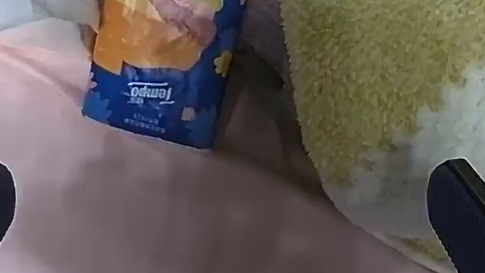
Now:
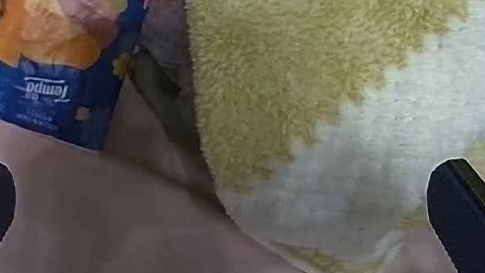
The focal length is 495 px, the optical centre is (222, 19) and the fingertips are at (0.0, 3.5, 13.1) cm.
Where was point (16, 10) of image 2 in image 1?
[115, 18]
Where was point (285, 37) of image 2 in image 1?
[381, 21]
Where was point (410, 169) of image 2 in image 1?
out of view
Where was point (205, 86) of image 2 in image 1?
[301, 80]
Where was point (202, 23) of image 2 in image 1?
[295, 15]
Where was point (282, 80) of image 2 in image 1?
[381, 67]
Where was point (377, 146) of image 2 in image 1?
[483, 130]
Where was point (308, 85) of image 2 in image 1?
[408, 70]
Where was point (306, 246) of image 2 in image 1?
[420, 237]
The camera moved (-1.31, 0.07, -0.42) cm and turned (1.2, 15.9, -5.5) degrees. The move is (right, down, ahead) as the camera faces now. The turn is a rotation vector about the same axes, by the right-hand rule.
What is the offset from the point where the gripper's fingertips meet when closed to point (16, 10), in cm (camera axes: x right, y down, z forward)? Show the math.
Match in image 1: (115, 18)
Lens distortion: too large to triangulate
Depth by eye: about 16.0 cm
Right of the camera: about -7.1 cm
Down from the camera: about -0.3 cm
From the fingertips = (right, down, depth) - fingertips = (-7.1, -0.3, 16.0) - (0.0, 3.5, 13.1) = (-7.1, -3.8, 2.9) cm
Would closing now pinch that exact spot? no
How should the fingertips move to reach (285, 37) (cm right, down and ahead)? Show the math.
Match in image 1: (381, 21)
Lens distortion: too large to triangulate
Depth by eye: about 14.8 cm
Right of the camera = (x - centre x) * depth / focal length = (285 - 222) * 14.8 / 495 = 1.9 cm
Down from the camera = (y - centre y) * depth / focal length = (37 - 19) * 14.8 / 495 = 0.5 cm
From the fingertips = (right, down, depth) - fingertips = (1.9, 0.5, 14.8) - (0.0, 3.5, 13.1) = (1.9, -3.0, 1.7) cm
Would closing now pinch that exact spot? no
